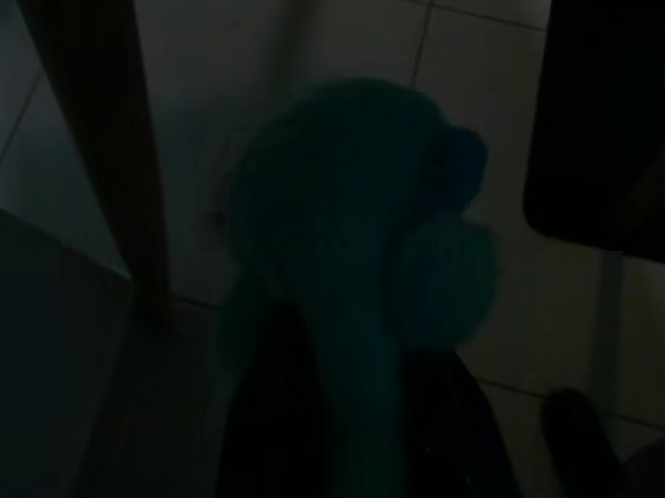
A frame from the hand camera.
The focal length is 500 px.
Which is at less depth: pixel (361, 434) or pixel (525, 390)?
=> Pixel (361, 434)
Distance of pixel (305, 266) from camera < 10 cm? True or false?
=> True
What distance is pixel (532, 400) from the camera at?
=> 67.2 cm
